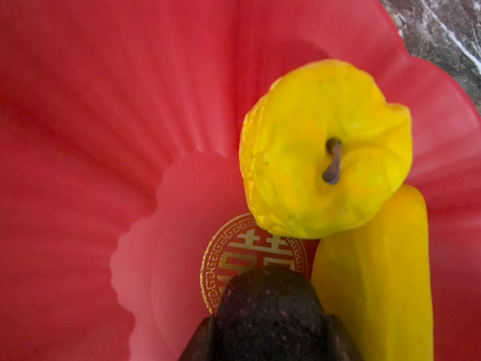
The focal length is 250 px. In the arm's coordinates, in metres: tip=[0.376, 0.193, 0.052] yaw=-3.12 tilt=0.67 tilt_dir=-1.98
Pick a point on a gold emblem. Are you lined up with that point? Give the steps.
Gold emblem: at (242, 249)
Going straight down, the gripper lands at: (265, 328)
Gap right in the image ~ -0.001 m
Gap up in the image ~ 0.024 m
Image right, in the arm's axes = (cos(yaw), sin(yaw)) = (cos(-3.12), sin(-3.12)) = (-1.000, -0.022)
Image up, in the arm's axes = (-sin(yaw), cos(yaw)) = (0.022, -1.000)
Move = gap right * image right + gap up * image up = -0.001 * (-1.000, -0.022) + 0.024 * (0.022, -1.000) = (0.002, -0.024) m
New position = tip + move = (0.376, 0.193) + (0.002, -0.024) = (0.378, 0.169) m
Distance to move = sqrt(0.002**2 + (-0.024)**2) = 0.024 m
Lined up (within 0.02 m)? 0.024 >= 0.02, so no
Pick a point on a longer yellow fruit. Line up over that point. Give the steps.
Longer yellow fruit: at (370, 276)
Going straight down, the gripper lands at: (265, 328)
Gap right in the image ~ 0.041 m
Gap up in the image ~ 0.016 m
Image right, in the arm's axes = (cos(yaw), sin(yaw)) = (cos(-3.12), sin(-3.12)) = (-1.000, -0.022)
Image up, in the arm's axes = (-sin(yaw), cos(yaw)) = (0.022, -1.000)
Move = gap right * image right + gap up * image up = 0.041 * (-1.000, -0.022) + 0.016 * (0.022, -1.000) = (-0.041, -0.017) m
New position = tip + move = (0.376, 0.193) + (-0.041, -0.017) = (0.335, 0.176) m
Distance to move = sqrt((-0.041)**2 + (-0.017)**2) = 0.044 m
Lined up before moving (within 0.02 m)? 0.044 >= 0.02, so no
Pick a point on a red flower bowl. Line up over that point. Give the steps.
Red flower bowl: at (103, 70)
Going straight down, the gripper lands at: (265, 328)
Gap right in the image ~ -0.060 m
Gap up in the image ~ 0.087 m
Image right, in the arm's axes = (cos(yaw), sin(yaw)) = (cos(-3.12), sin(-3.12)) = (-1.000, -0.022)
Image up, in the arm's axes = (-sin(yaw), cos(yaw)) = (0.022, -1.000)
Move = gap right * image right + gap up * image up = -0.060 * (-1.000, -0.022) + 0.087 * (0.022, -1.000) = (0.062, -0.086) m
New position = tip + move = (0.376, 0.193) + (0.062, -0.086) = (0.438, 0.107) m
Distance to move = sqrt(0.062**2 + (-0.086)**2) = 0.106 m
Lined up before moving (within 0.02 m)? 0.106 >= 0.02, so no
